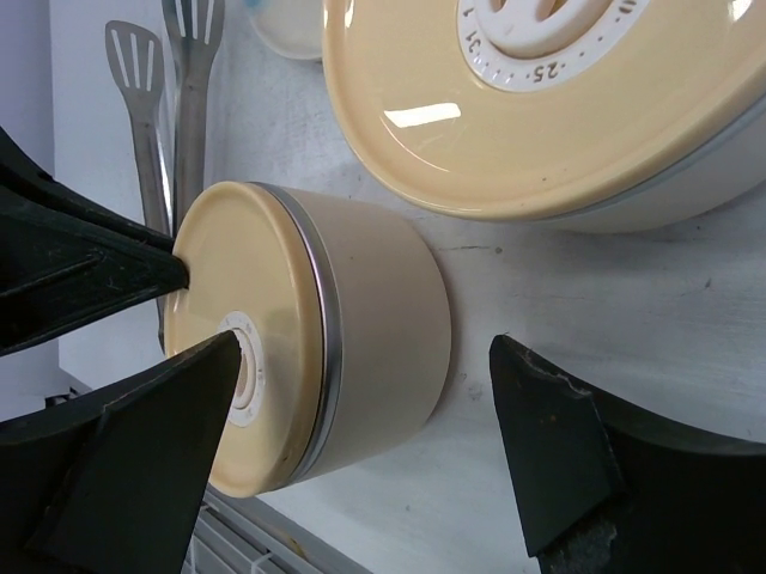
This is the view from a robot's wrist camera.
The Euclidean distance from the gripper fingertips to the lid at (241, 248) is 59 mm.
